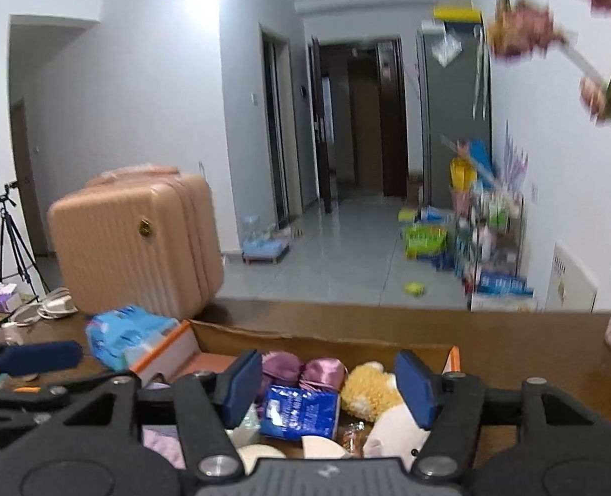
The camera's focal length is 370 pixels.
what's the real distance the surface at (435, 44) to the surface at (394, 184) 2.25 metres.
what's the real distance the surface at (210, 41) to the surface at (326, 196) 2.49 metres.
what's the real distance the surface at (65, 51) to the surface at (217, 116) 2.09 metres.
